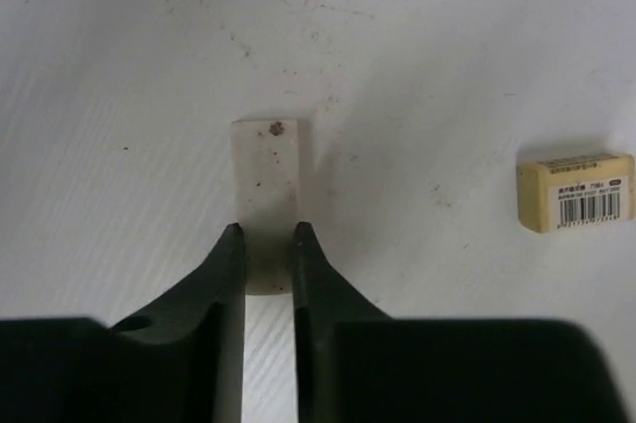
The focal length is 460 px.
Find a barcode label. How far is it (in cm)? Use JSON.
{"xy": [580, 203], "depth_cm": 14.5}
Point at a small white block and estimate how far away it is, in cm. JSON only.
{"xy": [265, 143], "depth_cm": 14.3}
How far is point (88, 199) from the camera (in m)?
0.15
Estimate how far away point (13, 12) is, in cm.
13.6
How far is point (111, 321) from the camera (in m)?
0.16
